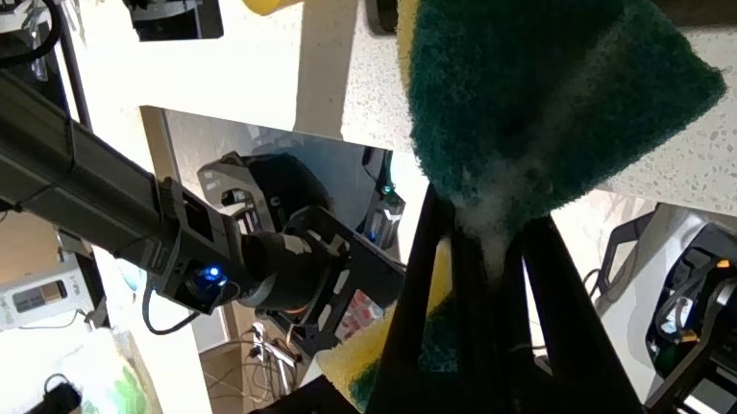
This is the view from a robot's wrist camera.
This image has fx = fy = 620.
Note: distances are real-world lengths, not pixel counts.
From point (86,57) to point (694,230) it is 115.4 centimetres.
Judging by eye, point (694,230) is 97.9 centimetres from the camera.
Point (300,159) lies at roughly 238.7 centimetres from the camera.
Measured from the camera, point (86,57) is 122.9 centimetres away.
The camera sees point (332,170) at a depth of 222.4 centimetres.
